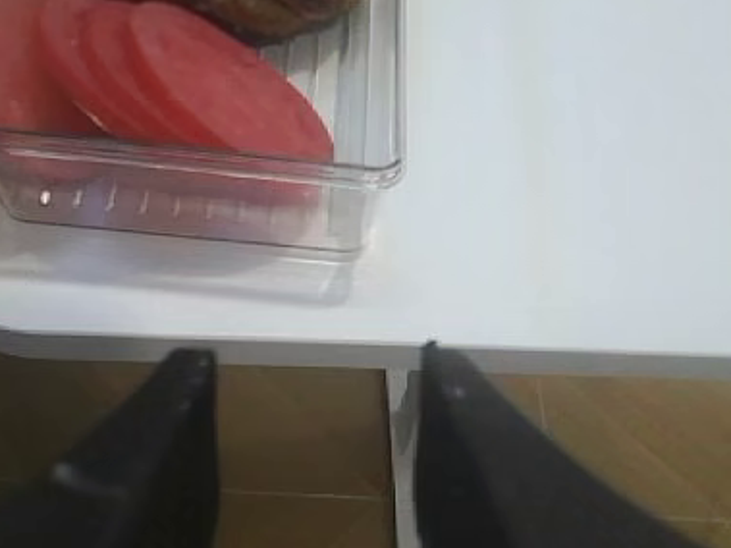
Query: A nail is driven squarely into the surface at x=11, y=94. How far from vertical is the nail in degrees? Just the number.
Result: 37
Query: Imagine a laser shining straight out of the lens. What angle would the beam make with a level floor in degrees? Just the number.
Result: 56
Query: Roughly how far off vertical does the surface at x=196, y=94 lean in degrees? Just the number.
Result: 51
